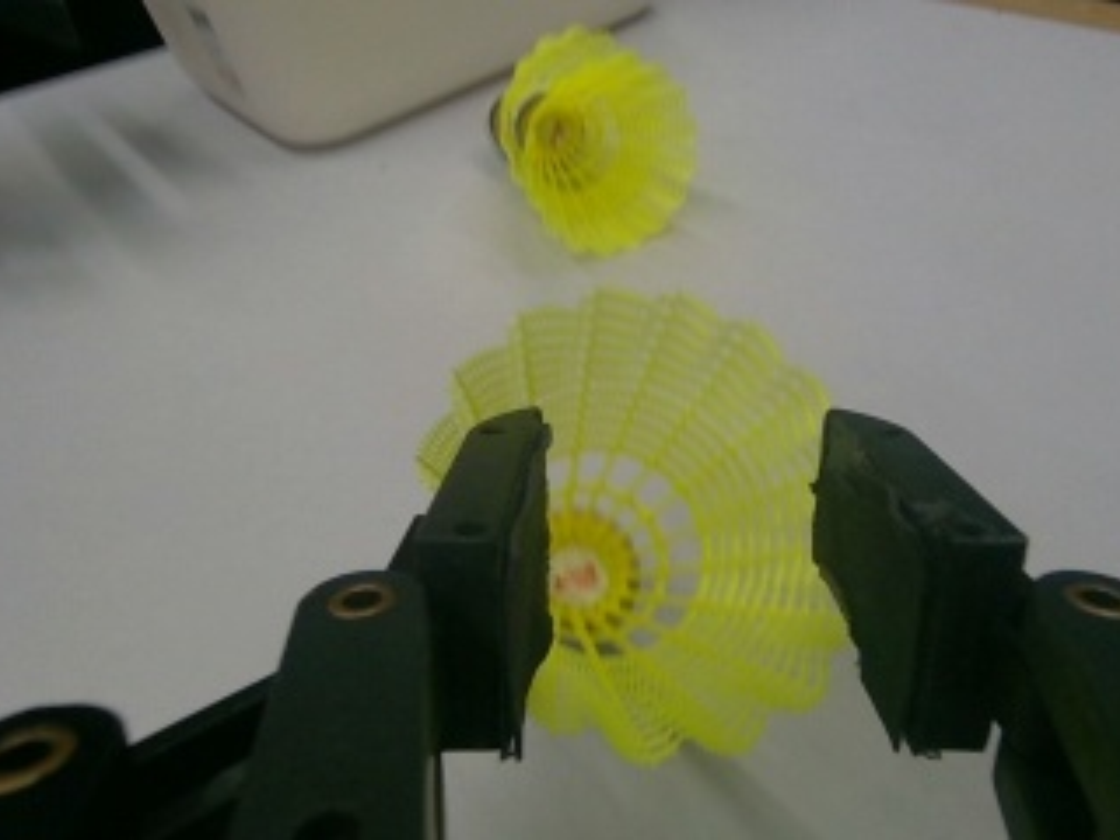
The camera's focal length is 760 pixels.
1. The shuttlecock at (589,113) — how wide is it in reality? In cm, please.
Best guess: 7.7 cm.
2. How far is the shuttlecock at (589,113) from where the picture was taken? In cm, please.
The camera is 27.0 cm from the shuttlecock at (589,113).
